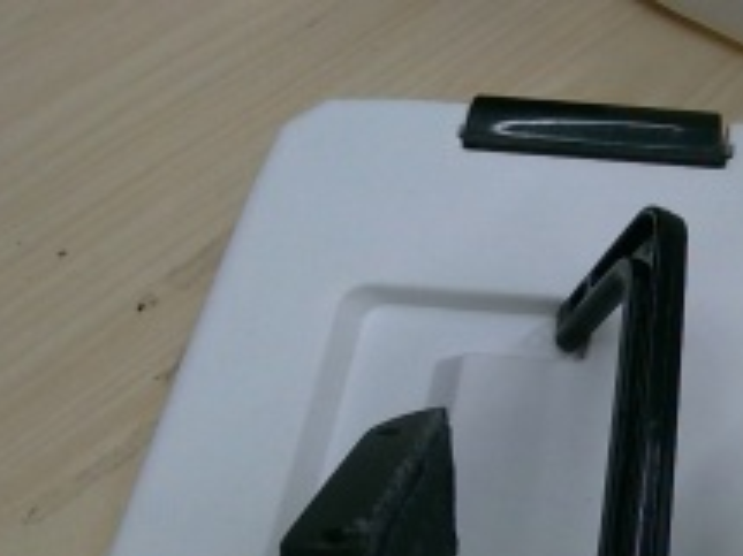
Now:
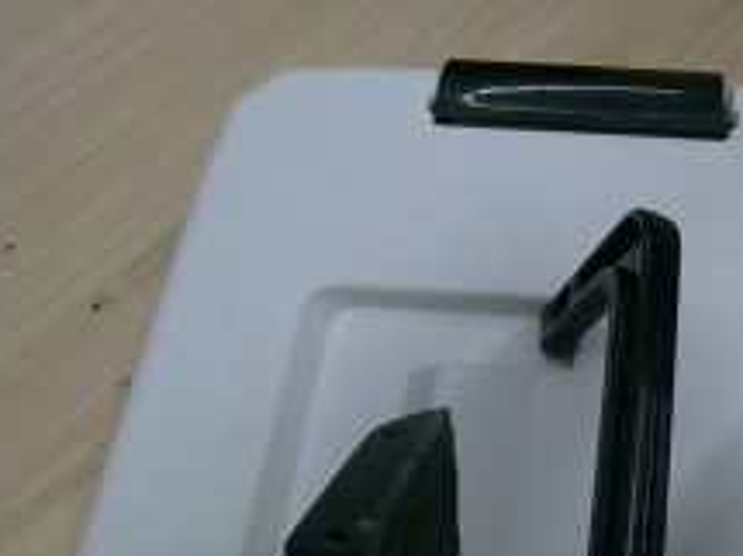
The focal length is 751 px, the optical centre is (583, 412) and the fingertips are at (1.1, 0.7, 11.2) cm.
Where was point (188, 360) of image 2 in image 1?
[233, 347]
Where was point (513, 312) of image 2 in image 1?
[530, 311]
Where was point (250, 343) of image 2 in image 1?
[290, 334]
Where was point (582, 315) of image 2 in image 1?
[598, 306]
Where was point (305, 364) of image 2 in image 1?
[339, 356]
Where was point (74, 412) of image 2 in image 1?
[116, 401]
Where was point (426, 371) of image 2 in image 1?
[452, 360]
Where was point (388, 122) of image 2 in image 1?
[421, 147]
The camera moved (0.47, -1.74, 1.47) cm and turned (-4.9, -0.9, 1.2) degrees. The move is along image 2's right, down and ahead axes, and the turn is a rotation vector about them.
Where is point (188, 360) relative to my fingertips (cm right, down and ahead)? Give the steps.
Same point in image 1: (233, 347)
Lens distortion: small
With the camera's turn undone = (233, 347) rotated by (4.9, 0.9, -1.2) degrees = (242, 290)
Shift in y = 290 - 360 = -70 px
Pixels from centre = 290 - 412 = -122 px
Depth = (focal length * move down - pixels from centre * move ahead) / shift = (751 * (-1.74) - (-122) * 1.47) / (-70) = (-1306.74 - (-179.34)) / (-70) = -1127.4 / (-70) = 16.1 cm
Right of the camera = (x - centre x) * depth / focal length = (188 - 583) * 16.1 / 751 = -8.5 cm
Down from the camera = (y - centre y) * depth / focal length = (360 - 412) * 16.1 / 751 = -1.1 cm
From the fingertips = (right, down, depth) - fingertips = (-8.5, -1.1, 16.1) - (1.1, 0.7, 11.2) = (-9.6, -1.8, 4.9) cm
Would the fingertips close on that exact spot? no
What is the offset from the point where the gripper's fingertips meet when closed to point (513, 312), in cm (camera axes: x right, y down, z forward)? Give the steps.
Same point in image 1: (530, 311)
Lens distortion: small
With the camera's turn undone = (530, 311) rotated by (4.9, 0.9, -1.2) degrees = (538, 246)
Shift in y = 246 - 312 = -66 px
Pixels from centre = 246 - 412 = -166 px
Depth = (focal length * move down - pixels from centre * move ahead) / shift = (751 * (-1.74) - (-166) * 1.47) / (-66) = (-1306.74 - (-244.02)) / (-66) = -1062.72 / (-66) = 16.1 cm
Right of the camera = (x - centre x) * depth / focal length = (513 - 583) * 16.1 / 751 = -1.5 cm
Down from the camera = (y - centre y) * depth / focal length = (312 - 412) * 16.1 / 751 = -2.1 cm
From the fingertips = (right, down, depth) - fingertips = (-1.5, -2.1, 16.1) - (1.1, 0.7, 11.2) = (-2.6, -2.8, 4.9) cm
Would the fingertips close on that exact spot? no
